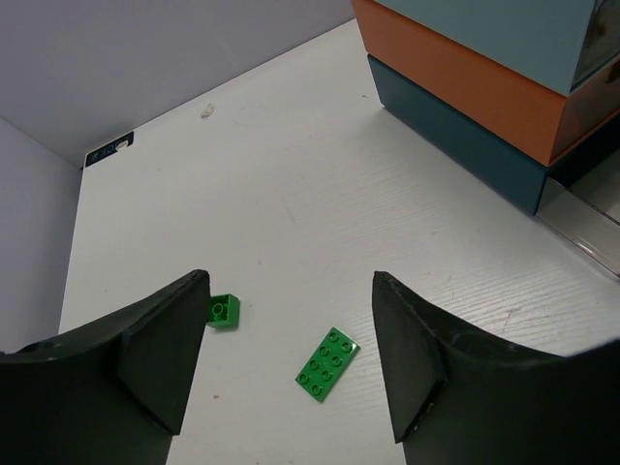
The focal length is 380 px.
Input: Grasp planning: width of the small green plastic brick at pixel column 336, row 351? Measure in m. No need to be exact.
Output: 0.03m
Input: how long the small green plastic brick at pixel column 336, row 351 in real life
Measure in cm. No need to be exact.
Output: 6cm
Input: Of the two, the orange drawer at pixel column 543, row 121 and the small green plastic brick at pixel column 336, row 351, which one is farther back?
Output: the small green plastic brick
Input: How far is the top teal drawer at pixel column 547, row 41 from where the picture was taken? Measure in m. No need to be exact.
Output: 0.21m
